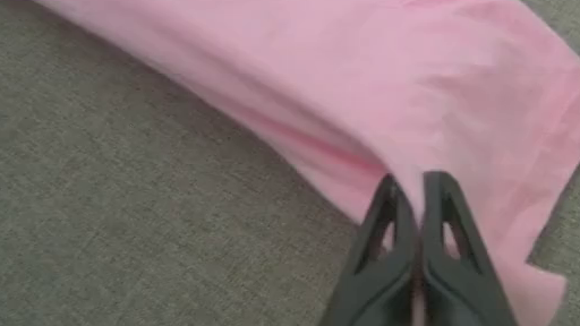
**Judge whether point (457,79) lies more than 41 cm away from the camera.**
No.

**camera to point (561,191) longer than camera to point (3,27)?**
No.

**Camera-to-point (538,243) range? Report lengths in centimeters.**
Around 17.1 cm.

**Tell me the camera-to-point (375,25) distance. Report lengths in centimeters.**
Around 21.0 cm.

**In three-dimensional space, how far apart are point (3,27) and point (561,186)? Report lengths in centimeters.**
Around 23.2 cm.

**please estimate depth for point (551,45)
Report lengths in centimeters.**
Around 19.7 cm.

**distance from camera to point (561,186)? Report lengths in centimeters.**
Around 17.7 cm.

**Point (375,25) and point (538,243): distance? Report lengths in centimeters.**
Around 10.1 cm.

